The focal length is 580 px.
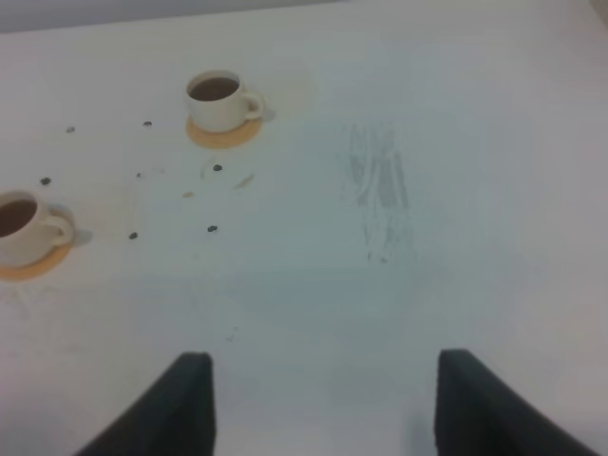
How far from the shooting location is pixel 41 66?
2.152 ft

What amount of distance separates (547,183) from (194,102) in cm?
31.1

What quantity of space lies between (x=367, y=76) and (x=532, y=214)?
0.230 m

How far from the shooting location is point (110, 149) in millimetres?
554

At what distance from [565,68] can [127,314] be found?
470 millimetres

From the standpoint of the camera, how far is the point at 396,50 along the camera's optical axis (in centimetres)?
62.0

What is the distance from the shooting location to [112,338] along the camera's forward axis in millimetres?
417

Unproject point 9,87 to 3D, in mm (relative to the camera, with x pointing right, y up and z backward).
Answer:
(-322, 154, -634)

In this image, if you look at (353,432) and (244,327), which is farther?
(244,327)

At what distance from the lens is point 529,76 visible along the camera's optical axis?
574 millimetres

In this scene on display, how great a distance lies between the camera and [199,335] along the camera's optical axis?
0.412m

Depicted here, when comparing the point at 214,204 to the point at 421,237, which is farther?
the point at 214,204

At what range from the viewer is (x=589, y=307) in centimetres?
40.1

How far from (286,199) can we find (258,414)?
0.623 ft

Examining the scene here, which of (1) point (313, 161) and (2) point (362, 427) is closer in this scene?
(2) point (362, 427)

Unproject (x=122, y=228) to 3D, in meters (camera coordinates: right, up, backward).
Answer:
(-0.154, 0.001, -0.487)

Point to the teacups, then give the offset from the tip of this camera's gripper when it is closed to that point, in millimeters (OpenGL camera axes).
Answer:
(24,229), offset (-213, 30, -316)

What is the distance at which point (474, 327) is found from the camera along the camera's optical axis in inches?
15.68
